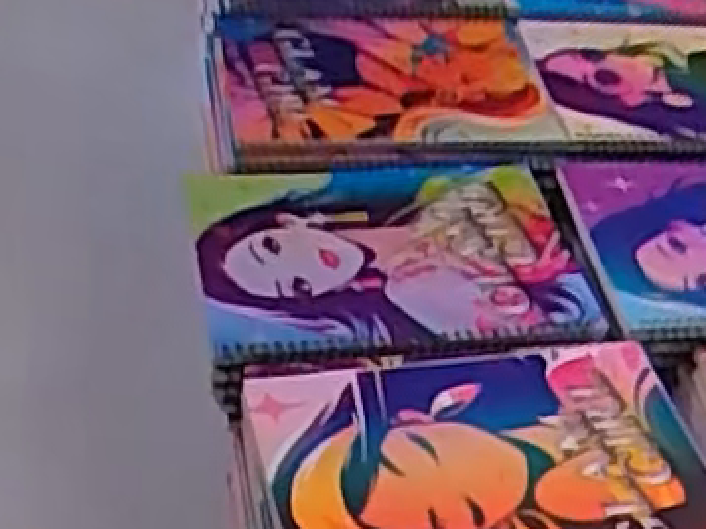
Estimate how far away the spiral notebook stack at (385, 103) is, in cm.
80.1
